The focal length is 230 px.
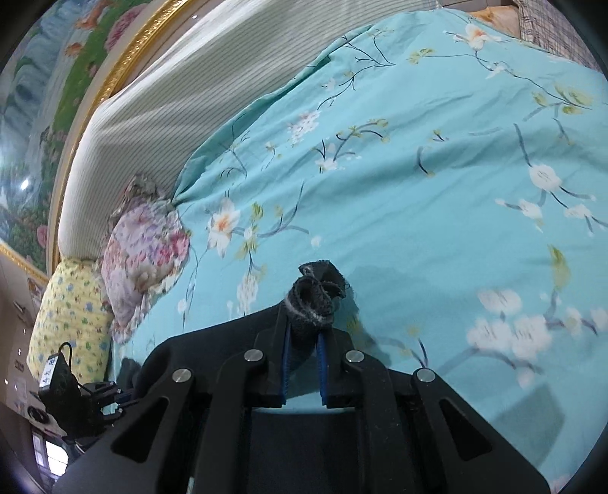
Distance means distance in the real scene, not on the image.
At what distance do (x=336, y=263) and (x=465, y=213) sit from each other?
114 mm

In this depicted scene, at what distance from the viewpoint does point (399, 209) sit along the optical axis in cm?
17.8

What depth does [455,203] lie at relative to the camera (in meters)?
0.146

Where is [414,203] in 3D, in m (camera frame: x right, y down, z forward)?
(0.091, -0.038, 0.170)

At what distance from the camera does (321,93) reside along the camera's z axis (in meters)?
0.358

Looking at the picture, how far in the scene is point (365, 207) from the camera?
0.202 m

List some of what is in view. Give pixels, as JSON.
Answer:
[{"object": "bunched hem", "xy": [315, 296]}, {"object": "yellow pillow", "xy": [68, 323]}]

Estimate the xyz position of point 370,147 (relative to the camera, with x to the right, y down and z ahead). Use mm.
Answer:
(71, -106, 215)

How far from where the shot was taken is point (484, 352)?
3.51 inches

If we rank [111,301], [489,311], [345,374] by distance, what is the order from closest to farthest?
[345,374] < [489,311] < [111,301]

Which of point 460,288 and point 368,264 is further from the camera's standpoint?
point 368,264

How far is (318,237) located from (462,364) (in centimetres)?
16.9

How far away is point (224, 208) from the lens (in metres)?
0.390

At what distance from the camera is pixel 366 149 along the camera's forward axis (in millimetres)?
218

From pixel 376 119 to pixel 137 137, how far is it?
50.1 centimetres

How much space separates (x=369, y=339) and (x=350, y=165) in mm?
164

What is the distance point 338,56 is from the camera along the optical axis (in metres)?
0.324

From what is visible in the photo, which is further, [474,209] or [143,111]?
[143,111]
